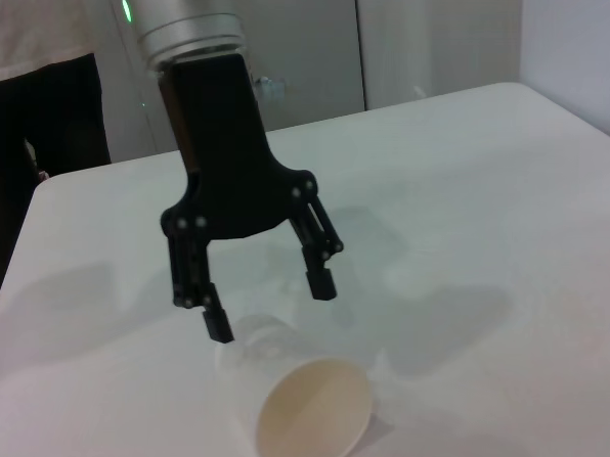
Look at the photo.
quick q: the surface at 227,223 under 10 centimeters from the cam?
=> No
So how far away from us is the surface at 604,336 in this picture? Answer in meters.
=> Around 0.420 meters.
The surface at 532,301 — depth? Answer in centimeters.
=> Its depth is about 45.7 centimeters.
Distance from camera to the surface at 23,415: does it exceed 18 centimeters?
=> Yes
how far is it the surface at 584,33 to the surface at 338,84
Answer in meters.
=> Around 1.416 meters.
